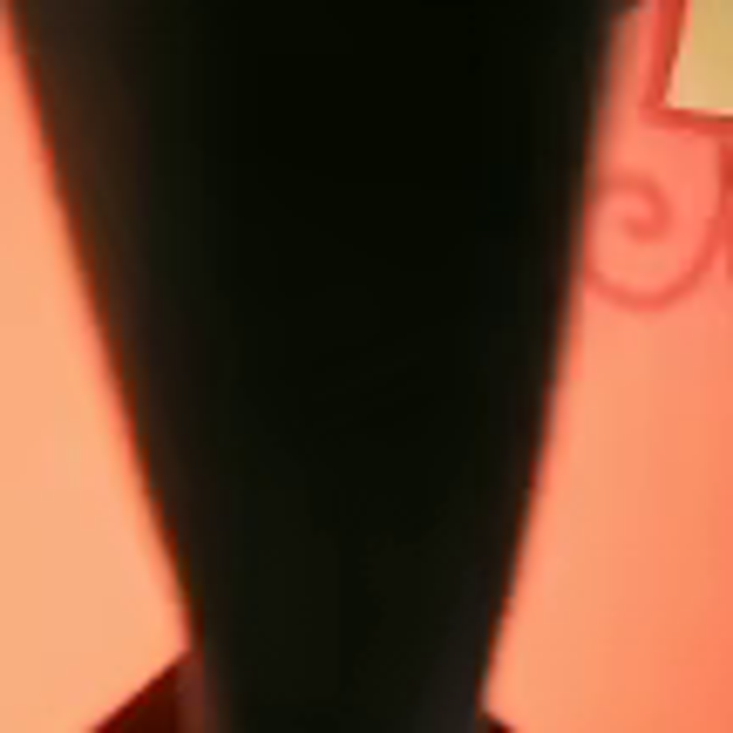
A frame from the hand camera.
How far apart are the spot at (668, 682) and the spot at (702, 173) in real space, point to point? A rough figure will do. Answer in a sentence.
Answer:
The real-world distance between the spot at (668, 682) and the spot at (702, 173) is approximately 9 centimetres.
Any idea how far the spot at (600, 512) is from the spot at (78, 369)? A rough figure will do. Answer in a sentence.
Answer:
Measured point to point, the spot at (600, 512) and the spot at (78, 369) are 10 centimetres apart.
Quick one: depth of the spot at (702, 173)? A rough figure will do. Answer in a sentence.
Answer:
The range from the camera to the spot at (702, 173) is 29 centimetres.
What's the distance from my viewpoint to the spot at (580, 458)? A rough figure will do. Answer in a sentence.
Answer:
The spot at (580, 458) lies at roughly 29 centimetres from the camera.
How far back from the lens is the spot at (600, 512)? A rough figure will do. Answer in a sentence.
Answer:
The spot at (600, 512) lies at roughly 28 centimetres from the camera.
